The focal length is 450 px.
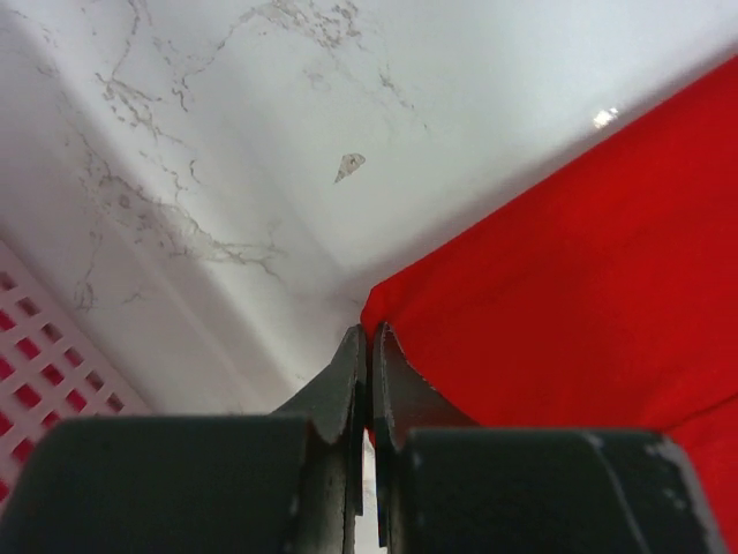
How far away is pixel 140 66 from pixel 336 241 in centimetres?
8.0

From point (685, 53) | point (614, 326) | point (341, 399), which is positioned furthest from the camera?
point (614, 326)

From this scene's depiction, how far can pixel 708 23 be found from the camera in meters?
0.12

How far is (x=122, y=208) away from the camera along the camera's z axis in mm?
153

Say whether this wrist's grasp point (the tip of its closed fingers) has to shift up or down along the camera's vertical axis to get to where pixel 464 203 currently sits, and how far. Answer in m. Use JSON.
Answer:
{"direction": "up", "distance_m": 0.043}

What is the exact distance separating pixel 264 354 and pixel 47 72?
0.12 m

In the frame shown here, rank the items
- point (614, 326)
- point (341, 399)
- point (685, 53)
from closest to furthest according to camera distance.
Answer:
1. point (341, 399)
2. point (685, 53)
3. point (614, 326)

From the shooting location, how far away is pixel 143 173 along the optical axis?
0.487 ft

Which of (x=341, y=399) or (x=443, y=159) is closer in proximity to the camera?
(x=341, y=399)

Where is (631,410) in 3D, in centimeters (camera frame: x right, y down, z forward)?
(9.5, 4.9, 16.6)

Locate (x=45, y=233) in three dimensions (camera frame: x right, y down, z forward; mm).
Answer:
(-117, -16, 158)

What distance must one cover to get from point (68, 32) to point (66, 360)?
101 millimetres

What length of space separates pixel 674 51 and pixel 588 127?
0.03 m

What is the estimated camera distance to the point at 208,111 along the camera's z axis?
0.459ft

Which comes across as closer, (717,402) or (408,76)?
(408,76)

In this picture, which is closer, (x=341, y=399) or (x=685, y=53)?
(x=341, y=399)

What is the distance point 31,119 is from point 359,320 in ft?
0.41

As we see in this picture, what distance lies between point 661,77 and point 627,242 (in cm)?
4.9

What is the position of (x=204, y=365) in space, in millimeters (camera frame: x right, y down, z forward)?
(-66, 34, 175)

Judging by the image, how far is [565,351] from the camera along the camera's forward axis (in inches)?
6.31

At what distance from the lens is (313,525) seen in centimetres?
4.2

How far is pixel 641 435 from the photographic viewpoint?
0.03 meters

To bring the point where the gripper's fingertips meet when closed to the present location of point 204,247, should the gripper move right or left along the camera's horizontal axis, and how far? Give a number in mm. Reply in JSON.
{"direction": "left", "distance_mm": 58}

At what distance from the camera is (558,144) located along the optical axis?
0.14 meters

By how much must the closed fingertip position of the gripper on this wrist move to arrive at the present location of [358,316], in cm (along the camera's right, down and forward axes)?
(-0.5, -0.5, 1.4)

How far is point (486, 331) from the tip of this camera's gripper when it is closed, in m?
0.04

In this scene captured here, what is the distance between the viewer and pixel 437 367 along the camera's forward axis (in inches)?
6.44
